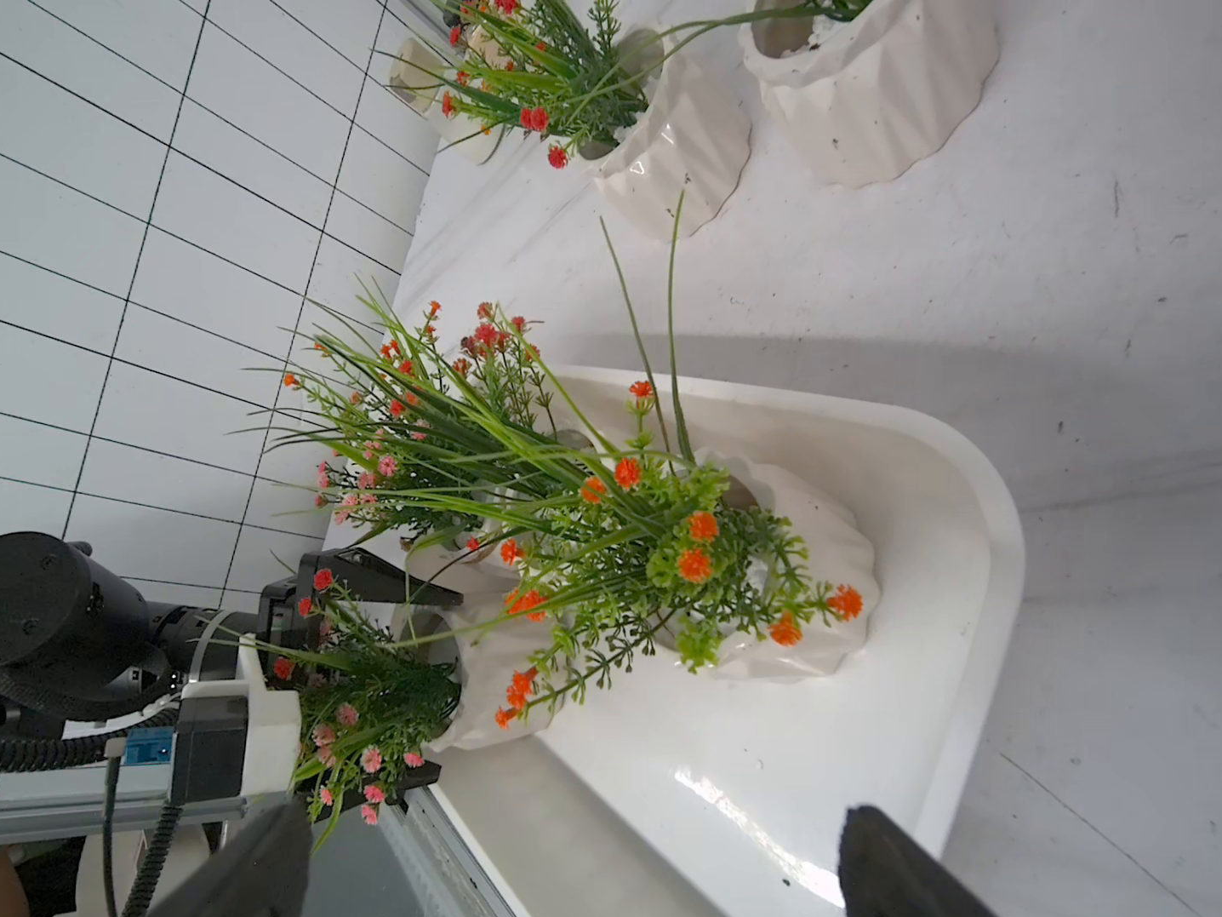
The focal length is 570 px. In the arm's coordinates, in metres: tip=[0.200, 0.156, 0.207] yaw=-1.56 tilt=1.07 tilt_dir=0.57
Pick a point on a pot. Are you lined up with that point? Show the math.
Pot: at (875, 94)
Where the gripper would land if it went straight down: (921, 790)
Offset right in the picture ~ 0.050 m, ignoring height (the point only appears left of the landing spot because of the viewpoint)
Offset up in the picture ~ 0.261 m
Picture right, in the arm's axes = (cos(yaw), sin(yaw)) = (cos(-1.56), sin(-1.56)) = (0.011, -1.000)
Picture up, in the arm's axes = (-sin(yaw), cos(yaw)) = (1.000, 0.011)
Move = offset right * picture right + offset up * picture up = 0.050 * (0.011, -1.000) + 0.261 * (1.000, 0.011) = (0.262, -0.047) m
Target = tip + move = (0.200, 0.156) + (0.262, -0.047) = (0.462, 0.109) m
Length of the move = sqrt(0.262**2 + (-0.047)**2) = 0.266 m
Lined up (within 0.02 m)? 0.266 >= 0.02, so no
